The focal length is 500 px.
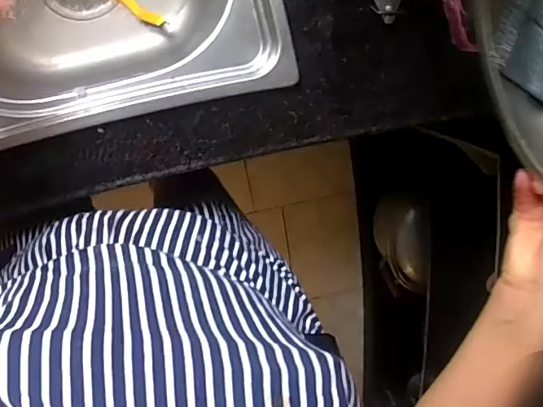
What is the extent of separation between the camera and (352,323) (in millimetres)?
1478

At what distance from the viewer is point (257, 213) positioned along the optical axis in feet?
4.332

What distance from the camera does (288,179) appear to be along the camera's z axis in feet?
4.358

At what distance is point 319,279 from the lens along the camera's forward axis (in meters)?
1.433

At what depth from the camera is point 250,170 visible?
1.309m

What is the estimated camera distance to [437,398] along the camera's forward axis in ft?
1.219

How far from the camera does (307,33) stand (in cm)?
45.5

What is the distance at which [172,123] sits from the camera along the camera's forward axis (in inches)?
17.89
